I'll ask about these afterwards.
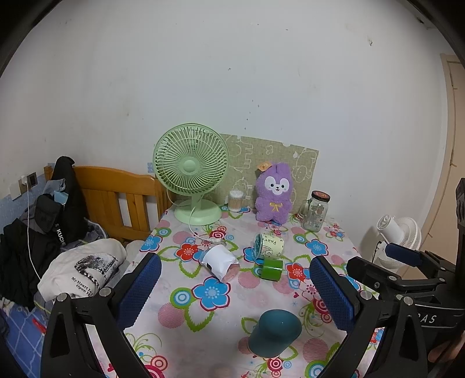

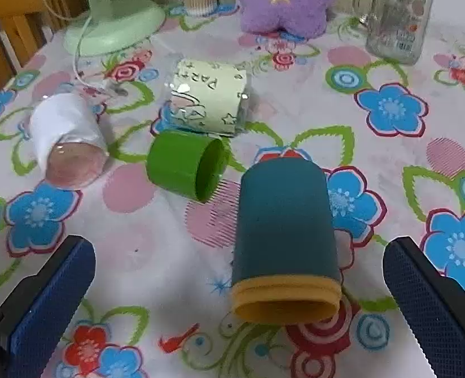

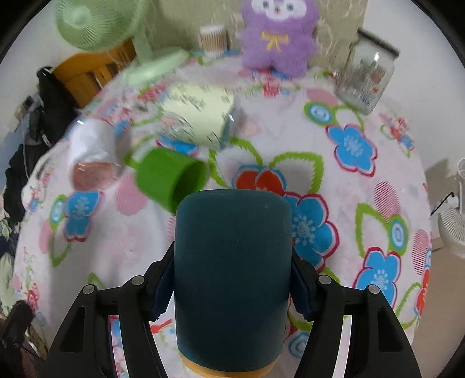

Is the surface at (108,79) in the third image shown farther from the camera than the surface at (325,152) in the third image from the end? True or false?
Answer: false
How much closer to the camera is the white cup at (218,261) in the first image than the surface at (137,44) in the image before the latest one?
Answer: 9.2 centimetres
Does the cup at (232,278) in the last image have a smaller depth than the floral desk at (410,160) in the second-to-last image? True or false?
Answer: true
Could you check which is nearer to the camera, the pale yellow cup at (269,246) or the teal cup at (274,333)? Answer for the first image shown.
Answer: the teal cup
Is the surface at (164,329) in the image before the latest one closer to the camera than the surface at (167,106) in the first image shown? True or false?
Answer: true
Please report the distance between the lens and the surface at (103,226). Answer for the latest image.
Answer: 16.6 centimetres
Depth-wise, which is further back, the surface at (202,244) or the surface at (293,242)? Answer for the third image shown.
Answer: the surface at (293,242)
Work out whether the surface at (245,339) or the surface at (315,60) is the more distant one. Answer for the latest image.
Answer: the surface at (315,60)
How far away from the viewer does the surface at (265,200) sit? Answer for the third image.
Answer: 8.5 centimetres
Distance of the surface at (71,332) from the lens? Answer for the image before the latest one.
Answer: 22.6 centimetres
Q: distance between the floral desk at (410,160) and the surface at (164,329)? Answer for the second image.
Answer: 25.6 centimetres
